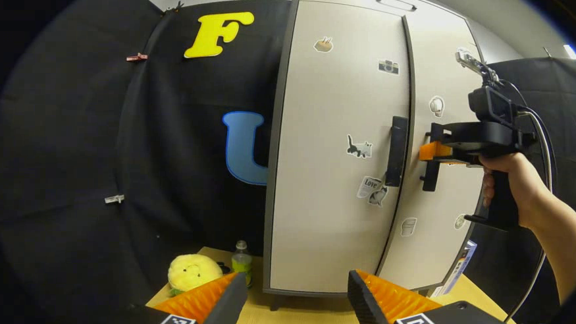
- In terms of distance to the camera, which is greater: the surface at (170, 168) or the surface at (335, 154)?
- Of the surface at (170, 168) and the surface at (335, 154), the one sitting further away is the surface at (170, 168).
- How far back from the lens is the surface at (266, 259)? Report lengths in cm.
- From the viewpoint of this photo, the surface at (266, 259) is 42.1 centimeters away.
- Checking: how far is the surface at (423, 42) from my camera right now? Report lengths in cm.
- The distance from the camera to the surface at (423, 42) is 34.8 centimeters.
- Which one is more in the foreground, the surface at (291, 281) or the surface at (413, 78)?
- Comparing how far the surface at (291, 281) and the surface at (413, 78) are from the camera, the nearer is the surface at (413, 78).
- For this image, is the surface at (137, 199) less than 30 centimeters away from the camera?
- No.
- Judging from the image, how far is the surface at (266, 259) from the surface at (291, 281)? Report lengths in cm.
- The Euclidean distance from the surface at (266, 259) to the surface at (291, 281) measures 9.6 centimeters.
